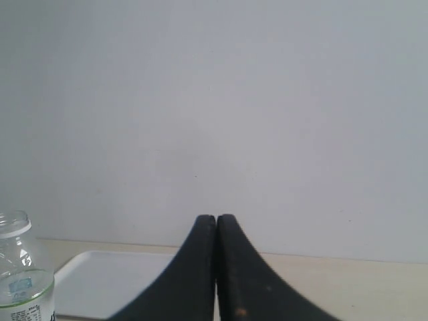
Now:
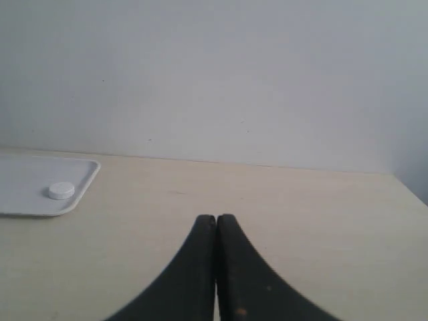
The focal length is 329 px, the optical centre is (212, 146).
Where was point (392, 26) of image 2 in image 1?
out of view
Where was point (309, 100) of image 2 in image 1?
[422, 184]
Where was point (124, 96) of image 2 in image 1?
[217, 190]
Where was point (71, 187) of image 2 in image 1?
hidden
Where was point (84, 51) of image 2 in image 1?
[181, 152]
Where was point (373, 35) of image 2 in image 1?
out of view
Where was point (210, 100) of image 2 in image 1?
[305, 189]
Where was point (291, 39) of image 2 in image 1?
[389, 121]
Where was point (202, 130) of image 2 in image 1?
[299, 221]
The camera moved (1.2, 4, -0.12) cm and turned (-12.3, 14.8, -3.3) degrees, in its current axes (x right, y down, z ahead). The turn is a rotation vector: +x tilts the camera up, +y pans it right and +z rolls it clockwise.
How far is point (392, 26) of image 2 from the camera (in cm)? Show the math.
In image 1: out of view, so can't triangulate
Depth by eye ~ 61.0 cm
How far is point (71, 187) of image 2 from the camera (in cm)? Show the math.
In image 1: hidden, so can't triangulate
Depth by eye ~ 56.7 cm
